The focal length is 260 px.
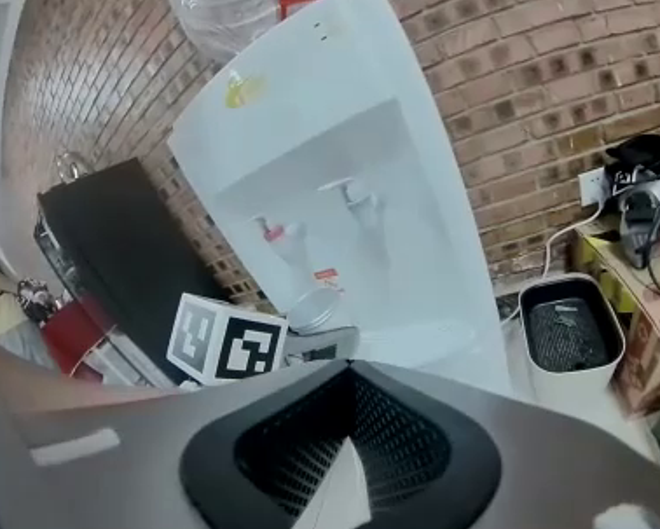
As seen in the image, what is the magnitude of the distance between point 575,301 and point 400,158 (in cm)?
63.6

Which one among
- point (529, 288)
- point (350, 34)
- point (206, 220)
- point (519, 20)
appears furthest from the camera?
point (206, 220)

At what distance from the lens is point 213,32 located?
25.8 centimetres

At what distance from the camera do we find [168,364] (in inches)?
32.13

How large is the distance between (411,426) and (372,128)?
8.25 inches

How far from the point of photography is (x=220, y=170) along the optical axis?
27.8 cm

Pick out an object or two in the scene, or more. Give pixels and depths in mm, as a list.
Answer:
- drip tray (568,323): 470 mm
- dispenser (318,185): 250 mm

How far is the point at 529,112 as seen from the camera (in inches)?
16.96

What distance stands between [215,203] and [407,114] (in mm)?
244

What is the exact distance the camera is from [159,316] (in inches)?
32.87

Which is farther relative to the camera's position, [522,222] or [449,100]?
[522,222]

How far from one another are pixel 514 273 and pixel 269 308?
0.91m

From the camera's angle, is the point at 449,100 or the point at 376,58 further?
the point at 449,100

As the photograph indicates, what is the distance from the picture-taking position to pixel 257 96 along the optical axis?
215 millimetres

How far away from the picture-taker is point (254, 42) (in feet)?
0.61

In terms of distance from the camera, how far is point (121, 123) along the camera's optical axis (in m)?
0.80

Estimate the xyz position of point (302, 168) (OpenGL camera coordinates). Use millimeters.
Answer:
(-27, 92, -244)

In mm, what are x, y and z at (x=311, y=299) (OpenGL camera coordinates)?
(-25, -48, -360)
